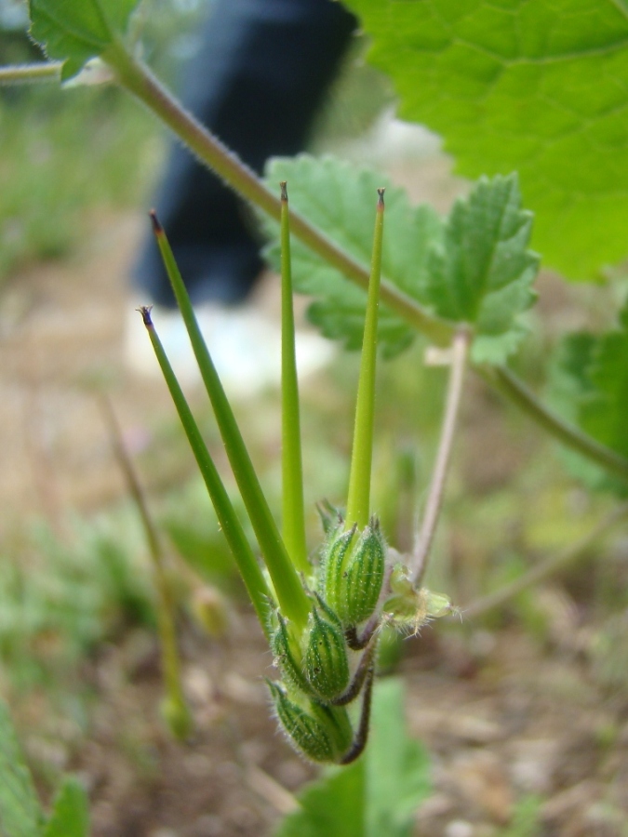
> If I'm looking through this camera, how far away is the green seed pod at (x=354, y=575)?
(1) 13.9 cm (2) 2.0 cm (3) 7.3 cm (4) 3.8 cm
(3) 7.3 cm
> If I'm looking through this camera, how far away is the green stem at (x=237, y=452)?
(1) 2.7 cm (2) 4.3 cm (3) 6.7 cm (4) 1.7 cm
(3) 6.7 cm
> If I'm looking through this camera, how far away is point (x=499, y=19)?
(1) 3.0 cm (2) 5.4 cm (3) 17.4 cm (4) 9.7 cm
(4) 9.7 cm
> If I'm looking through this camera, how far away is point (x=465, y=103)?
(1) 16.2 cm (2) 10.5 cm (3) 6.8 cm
(2) 10.5 cm
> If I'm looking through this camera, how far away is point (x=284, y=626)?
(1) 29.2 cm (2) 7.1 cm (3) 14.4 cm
(2) 7.1 cm
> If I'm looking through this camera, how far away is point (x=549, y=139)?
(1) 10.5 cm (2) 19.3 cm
(1) 10.5 cm
